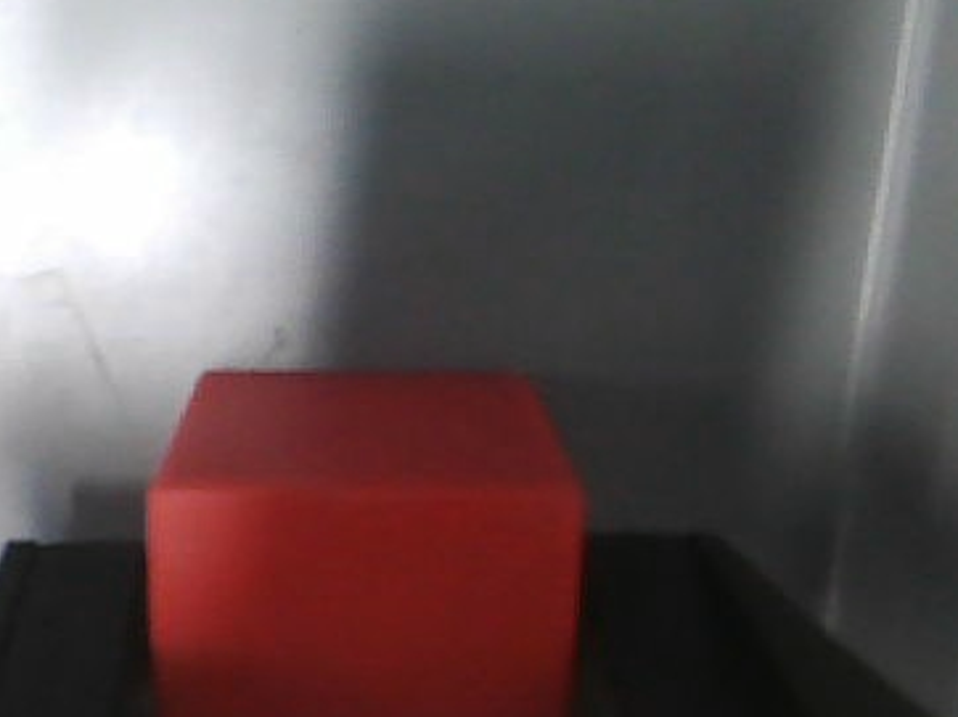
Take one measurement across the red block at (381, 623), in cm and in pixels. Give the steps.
Physical span ≈ 3.4 cm
Opposite edges: (152, 623), (575, 623)
Apparent span = 575 - 152 = 423 px
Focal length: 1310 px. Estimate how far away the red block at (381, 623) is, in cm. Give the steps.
Distance = focal length × physical span / apparent span = 1310 × 3.4 / 423 = 10.5 cm
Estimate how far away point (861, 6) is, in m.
0.125
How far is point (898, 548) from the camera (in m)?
0.134
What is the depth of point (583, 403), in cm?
13.3
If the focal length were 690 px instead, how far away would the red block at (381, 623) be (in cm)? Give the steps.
Distance = focal length × physical span / apparent span = 690 × 3.4 / 423 = 5.5 cm
